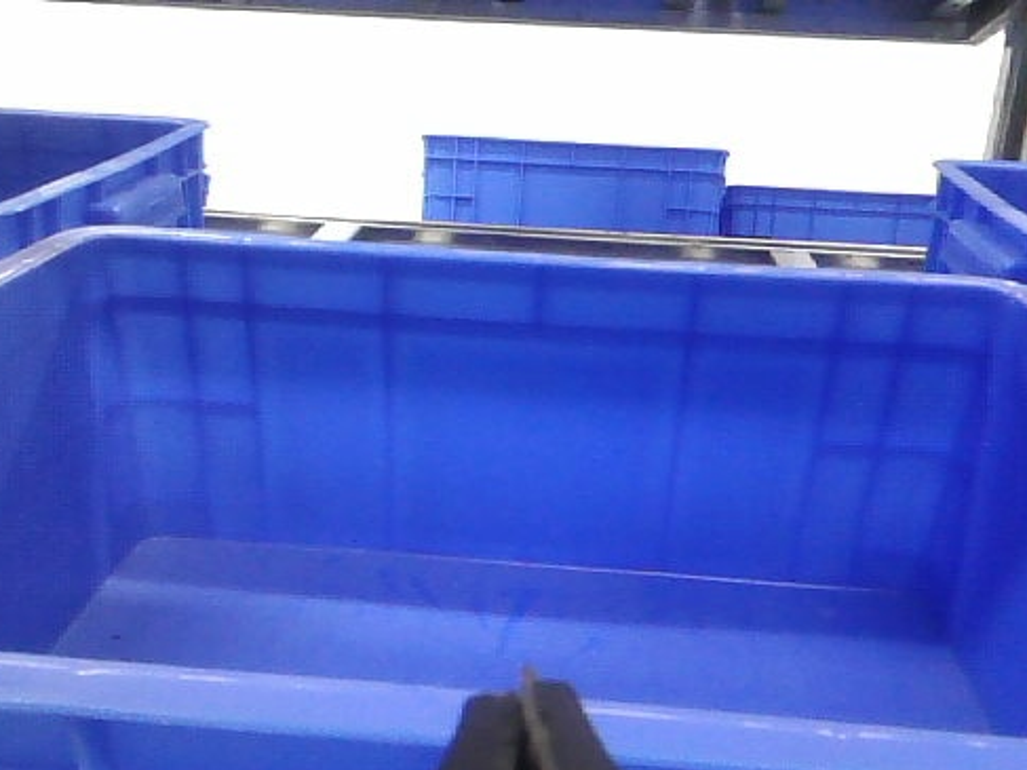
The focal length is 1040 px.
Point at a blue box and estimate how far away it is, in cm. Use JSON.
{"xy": [758, 212], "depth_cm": 173.6}
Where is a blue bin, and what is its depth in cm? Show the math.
Pixel: (488, 180)
Opposite edges: (424, 177), (721, 193)
Size in pixels = sqrt((721 - 424)^2 + (193 - 177)^2) = 297 px
Real size ≈ 41.8 cm
Depth = focal length * real size / size in pixels = 1040 * 41.8 / 297 = 146.4 cm
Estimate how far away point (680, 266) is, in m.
0.461
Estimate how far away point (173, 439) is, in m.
0.514
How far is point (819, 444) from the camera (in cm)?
48.7
